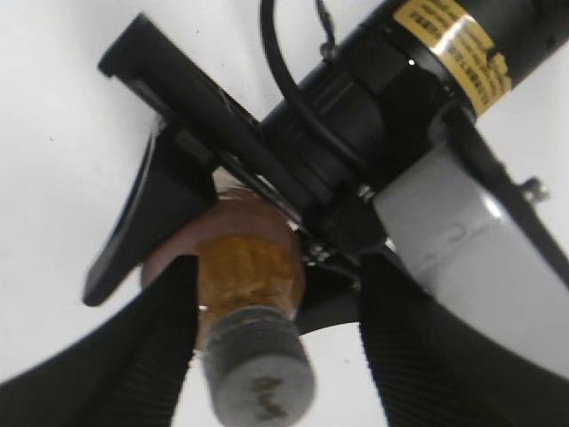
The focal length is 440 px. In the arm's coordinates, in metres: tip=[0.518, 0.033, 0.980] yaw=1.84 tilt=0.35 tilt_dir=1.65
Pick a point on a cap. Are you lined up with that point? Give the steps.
Cap: at (257, 374)
Where the gripper would land: (261, 252)
Error right in the image ≈ -0.013 m
Error up in the image ≈ -0.010 m
Image right, in the arm's axes = (cos(yaw), sin(yaw)) = (cos(1.84), sin(1.84)) = (-0.266, 0.964)
Image up, in the arm's axes = (-sin(yaw), cos(yaw)) = (-0.964, -0.266)
Move = error right × image right + error up × image up = -0.013 × (-0.266, 0.964) + (-0.010) × (-0.964, -0.266) = (0.013, -0.010) m
Target = tip + move = (0.518, 0.033) + (0.013, -0.010) = (0.531, 0.023) m
Length of the move = √(0.013² + (-0.010)²) = 0.016 m
Lined up (within 0.02 m)? 0.016 < 0.02, so yes
